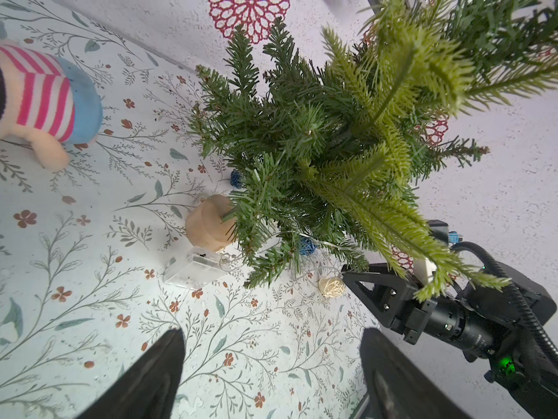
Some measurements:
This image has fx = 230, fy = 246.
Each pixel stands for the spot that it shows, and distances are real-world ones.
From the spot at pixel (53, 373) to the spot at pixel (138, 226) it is 151 mm.
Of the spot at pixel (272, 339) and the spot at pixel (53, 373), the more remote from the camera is the spot at pixel (272, 339).
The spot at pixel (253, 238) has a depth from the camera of 158 mm.
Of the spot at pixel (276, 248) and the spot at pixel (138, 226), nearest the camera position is the spot at pixel (276, 248).
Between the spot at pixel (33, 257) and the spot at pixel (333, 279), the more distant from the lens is the spot at pixel (333, 279).
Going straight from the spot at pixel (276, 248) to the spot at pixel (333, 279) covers 343 mm.
